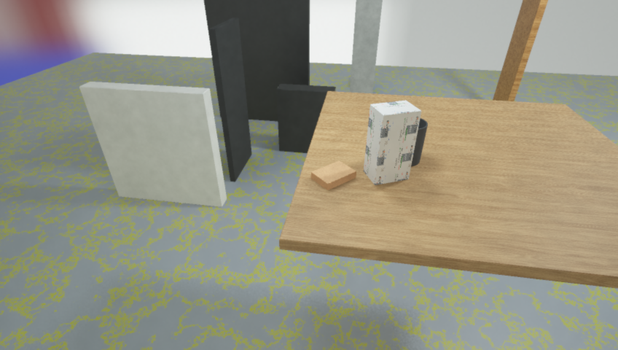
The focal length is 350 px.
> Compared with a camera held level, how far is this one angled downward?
About 33°
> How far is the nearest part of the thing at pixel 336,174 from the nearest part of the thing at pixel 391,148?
About 3.2cm
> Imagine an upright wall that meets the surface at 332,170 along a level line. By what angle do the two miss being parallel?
About 90°
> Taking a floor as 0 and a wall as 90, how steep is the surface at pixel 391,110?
About 1°
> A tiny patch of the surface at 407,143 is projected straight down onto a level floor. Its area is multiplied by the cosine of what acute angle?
About 90°
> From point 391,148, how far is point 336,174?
About 15.1cm
